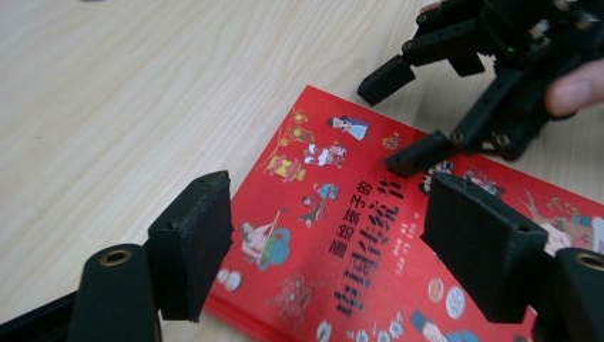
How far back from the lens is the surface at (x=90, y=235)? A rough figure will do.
Roughly 0.19m.

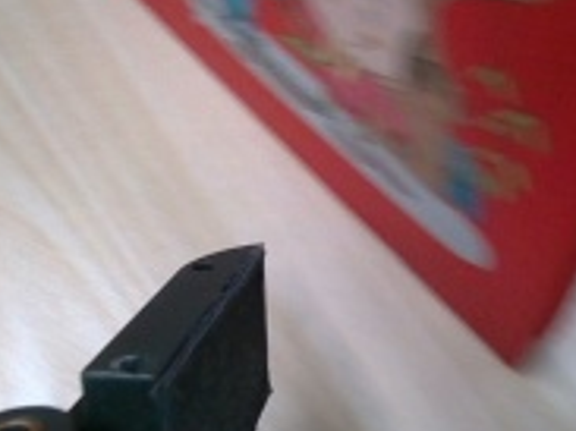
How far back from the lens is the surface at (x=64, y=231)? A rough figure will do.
Roughly 0.14m.

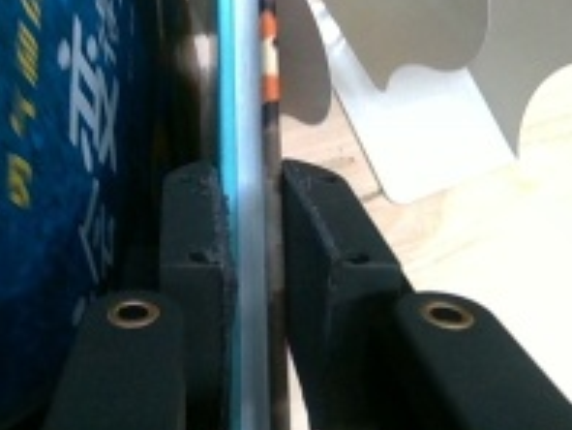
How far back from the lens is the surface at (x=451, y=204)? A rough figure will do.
Roughly 0.39m.

